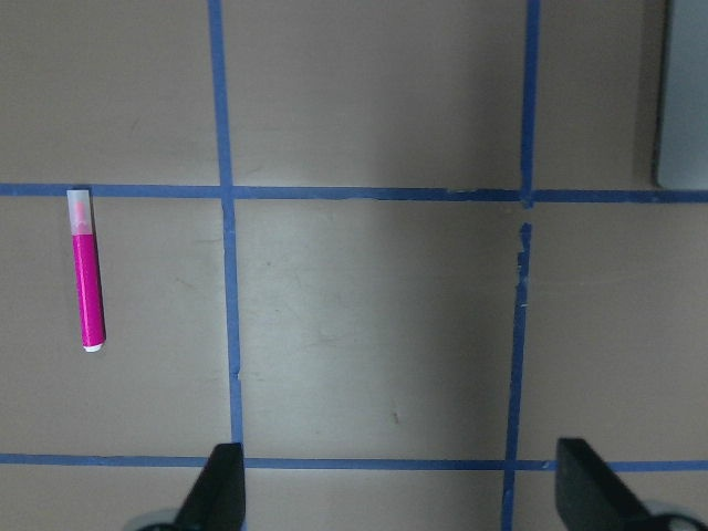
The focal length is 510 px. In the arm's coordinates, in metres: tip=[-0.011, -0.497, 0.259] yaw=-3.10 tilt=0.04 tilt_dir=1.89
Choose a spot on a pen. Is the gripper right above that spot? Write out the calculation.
Pen: pixel (80, 201)
Spot straight below the gripper: (370, 288)
Offset right in the picture ~ -0.231 m
Offset up in the picture ~ 0.078 m
Picture right, in the arm's axes = (cos(yaw), sin(yaw)) = (cos(-3.10), sin(-3.10)) = (-0.999, -0.042)
Picture up, in the arm's axes = (-sin(yaw), cos(yaw)) = (0.042, -0.999)
Move = offset right * picture right + offset up * picture up = -0.231 * (-0.999, -0.042) + 0.078 * (0.042, -0.999) = (0.234, -0.068) m
New position = tip + move = (-0.011, -0.497) + (0.234, -0.068) = (0.223, -0.565) m
Distance to move = sqrt(0.234**2 + (-0.068)**2) = 0.244 m
Lined up (within 0.02 m)? 0.244 >= 0.02, so no
